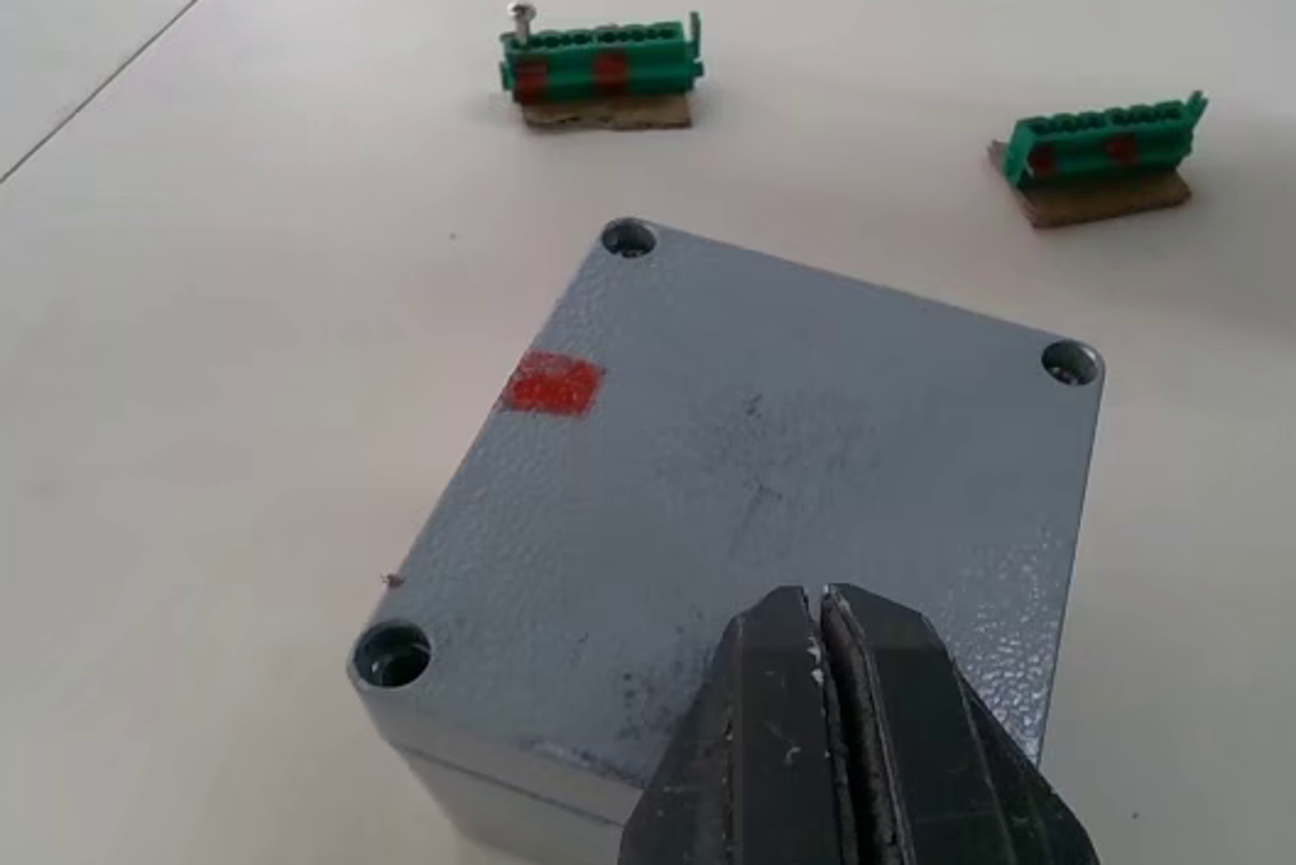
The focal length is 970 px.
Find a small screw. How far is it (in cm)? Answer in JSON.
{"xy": [523, 11], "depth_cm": 23.7}
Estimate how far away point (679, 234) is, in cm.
13.3
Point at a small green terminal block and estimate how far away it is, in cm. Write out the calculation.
Position in the image: (1118, 140)
Edges: (1003, 158), (1194, 128)
Size in pixels = sqrt((1194 - 1003)^2 + (158 - 128)^2) = 193 px
True size ≈ 4.6 cm
Distance from the camera = focal length * true size / size in pixels = 970 * 4.6 / 193 = 23.1 cm
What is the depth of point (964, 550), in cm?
11.0
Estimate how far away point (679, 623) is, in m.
0.102
